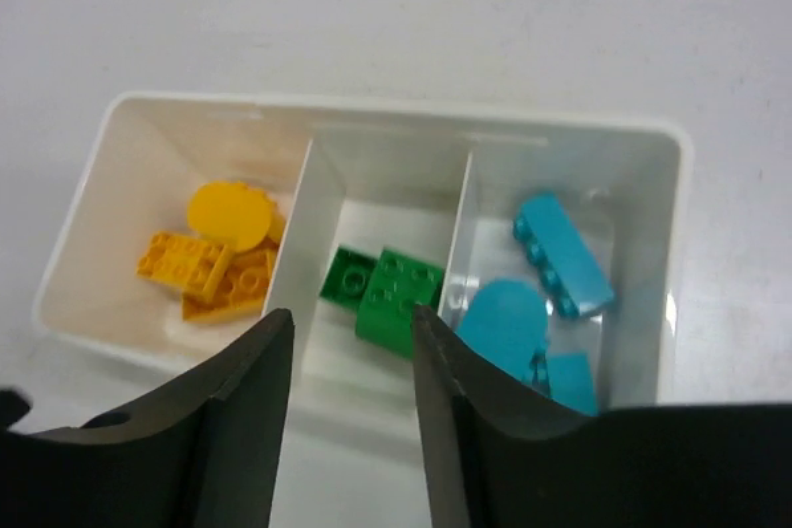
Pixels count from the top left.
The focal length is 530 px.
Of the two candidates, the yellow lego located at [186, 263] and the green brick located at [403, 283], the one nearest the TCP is the green brick.
